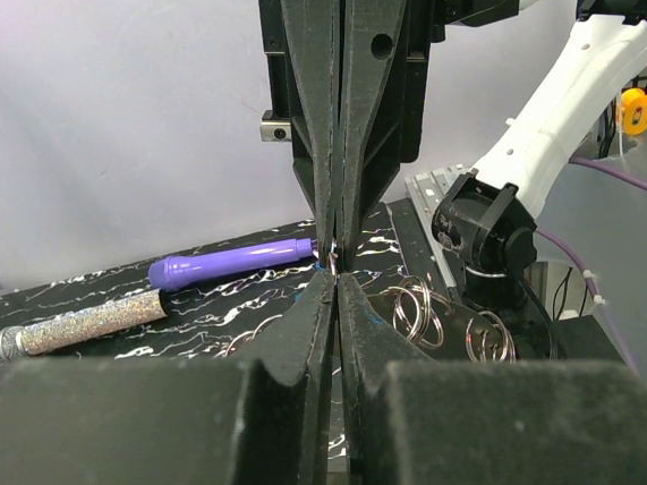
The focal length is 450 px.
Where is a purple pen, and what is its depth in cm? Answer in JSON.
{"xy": [175, 272], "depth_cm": 61.4}
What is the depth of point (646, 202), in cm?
56.7
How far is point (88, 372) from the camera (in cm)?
3.3
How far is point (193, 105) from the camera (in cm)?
61.1
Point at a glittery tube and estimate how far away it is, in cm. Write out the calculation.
Position in the image: (69, 329)
Edges: (20, 343), (159, 302)
Span in the image = √((159 - 20)² + (343 - 302)²) = 145 px
Real span ≈ 18.7 cm
Depth = focal length × real span / span in the image = 450 × 18.7 / 145 = 58.0 cm
